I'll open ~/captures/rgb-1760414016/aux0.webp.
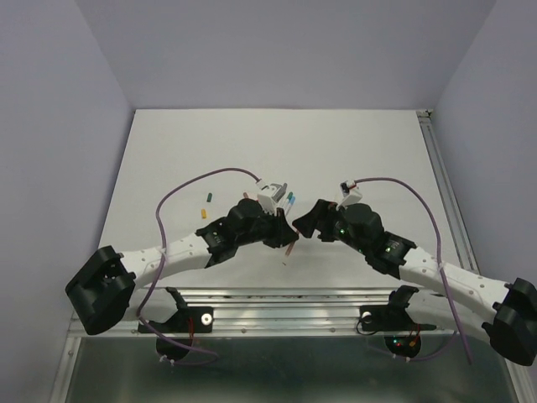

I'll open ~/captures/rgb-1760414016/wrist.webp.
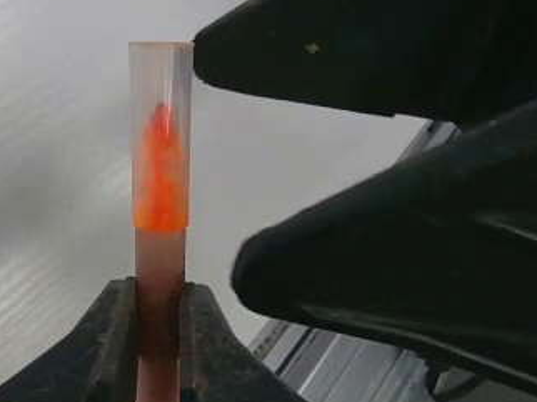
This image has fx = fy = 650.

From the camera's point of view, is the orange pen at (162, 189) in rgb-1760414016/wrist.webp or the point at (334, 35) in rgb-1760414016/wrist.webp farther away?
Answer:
the point at (334, 35) in rgb-1760414016/wrist.webp
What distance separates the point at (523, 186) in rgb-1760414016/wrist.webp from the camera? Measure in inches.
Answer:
3.5 inches
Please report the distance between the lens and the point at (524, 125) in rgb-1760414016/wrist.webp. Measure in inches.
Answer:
3.5 inches
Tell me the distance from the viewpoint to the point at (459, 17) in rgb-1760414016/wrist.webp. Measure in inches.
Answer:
6.8 inches
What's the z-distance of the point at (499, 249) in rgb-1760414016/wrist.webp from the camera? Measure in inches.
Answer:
3.8 inches
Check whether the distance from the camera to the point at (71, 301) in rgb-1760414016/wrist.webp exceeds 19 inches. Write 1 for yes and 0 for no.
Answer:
0
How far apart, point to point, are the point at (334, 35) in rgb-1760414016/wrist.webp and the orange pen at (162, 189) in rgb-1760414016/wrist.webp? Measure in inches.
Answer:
2.6 inches
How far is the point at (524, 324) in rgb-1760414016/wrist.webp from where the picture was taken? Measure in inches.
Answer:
4.1 inches
